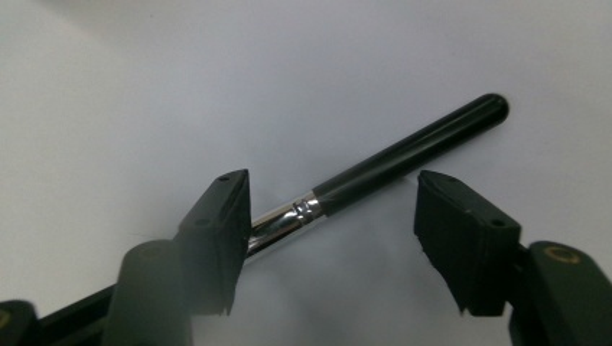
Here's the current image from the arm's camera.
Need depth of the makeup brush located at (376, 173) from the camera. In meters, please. roughly 0.109 m
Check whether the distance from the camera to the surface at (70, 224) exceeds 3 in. yes
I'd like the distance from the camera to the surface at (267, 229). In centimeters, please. roughly 11.1 cm
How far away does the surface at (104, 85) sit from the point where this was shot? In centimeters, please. roughly 13.3 cm
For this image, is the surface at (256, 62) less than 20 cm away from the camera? yes
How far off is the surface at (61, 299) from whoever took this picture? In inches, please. roughly 5.1 in
